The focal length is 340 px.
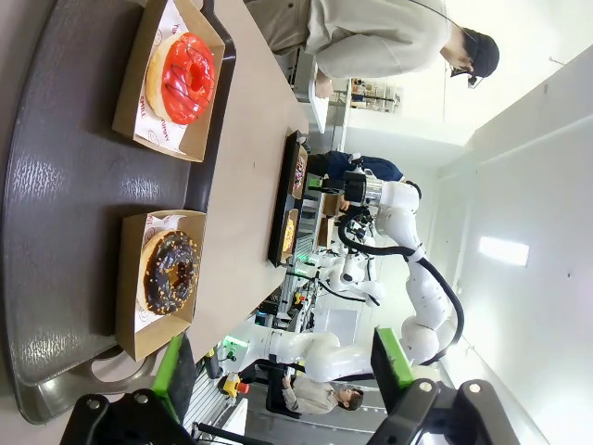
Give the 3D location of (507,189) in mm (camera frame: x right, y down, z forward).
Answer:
(2120, -374, 2892)

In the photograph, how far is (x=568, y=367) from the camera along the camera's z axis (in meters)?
1.545

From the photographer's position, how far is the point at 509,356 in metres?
2.314

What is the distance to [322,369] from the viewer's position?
978 mm

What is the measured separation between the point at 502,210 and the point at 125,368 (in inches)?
137.46

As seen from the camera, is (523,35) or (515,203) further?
(515,203)

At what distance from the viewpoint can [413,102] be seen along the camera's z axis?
4542mm

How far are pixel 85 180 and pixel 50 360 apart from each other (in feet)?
0.490

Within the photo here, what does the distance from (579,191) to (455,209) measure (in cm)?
238.3

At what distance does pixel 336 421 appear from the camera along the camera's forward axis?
3.697 meters

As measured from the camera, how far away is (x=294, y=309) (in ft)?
8.994

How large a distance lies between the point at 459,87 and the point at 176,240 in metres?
4.816

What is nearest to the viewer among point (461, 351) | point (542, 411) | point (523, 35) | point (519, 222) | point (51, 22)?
point (51, 22)

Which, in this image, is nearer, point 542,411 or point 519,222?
point 542,411

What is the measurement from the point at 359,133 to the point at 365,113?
31.9cm

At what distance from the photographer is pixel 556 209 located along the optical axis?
206.5 centimetres

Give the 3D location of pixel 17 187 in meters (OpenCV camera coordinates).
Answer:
(-0.181, -0.025, 0.163)

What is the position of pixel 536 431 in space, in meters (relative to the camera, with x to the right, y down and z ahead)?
(1.716, 1.457, 1.604)

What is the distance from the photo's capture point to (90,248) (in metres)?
0.246

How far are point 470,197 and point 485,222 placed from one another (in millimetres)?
587

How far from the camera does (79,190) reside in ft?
0.733

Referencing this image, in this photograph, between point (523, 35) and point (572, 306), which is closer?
point (572, 306)

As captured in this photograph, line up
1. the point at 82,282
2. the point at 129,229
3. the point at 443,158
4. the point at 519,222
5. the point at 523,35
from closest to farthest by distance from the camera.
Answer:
the point at 82,282 → the point at 129,229 → the point at 523,35 → the point at 519,222 → the point at 443,158
